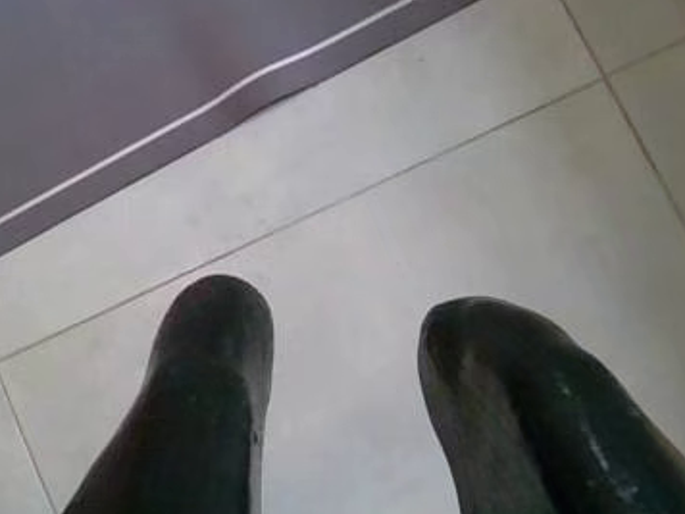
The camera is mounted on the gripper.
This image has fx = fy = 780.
depth of the point at <666, 176>
Give it in centimetres.

Roughly 67.0 centimetres

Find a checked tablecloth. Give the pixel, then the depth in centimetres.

I can't tell, because I don't see any checked tablecloth.

What distance separates the point at <2, 478> from the camera in centimetres?

Roughly 62.0 centimetres

